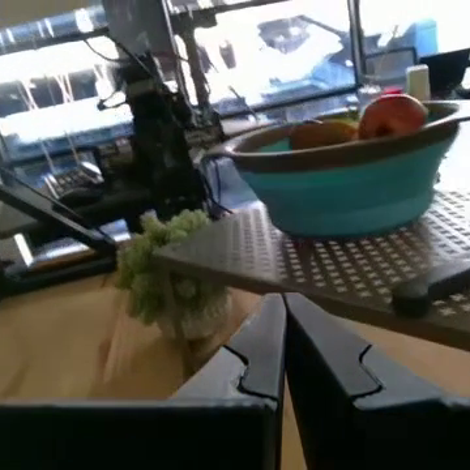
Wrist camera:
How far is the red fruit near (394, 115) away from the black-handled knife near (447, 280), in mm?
roughly 114 millimeters

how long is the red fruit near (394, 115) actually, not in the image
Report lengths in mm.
roughly 44 millimeters

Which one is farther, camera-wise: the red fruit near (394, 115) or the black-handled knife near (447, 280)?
the red fruit

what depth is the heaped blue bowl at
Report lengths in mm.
roughly 285 millimeters

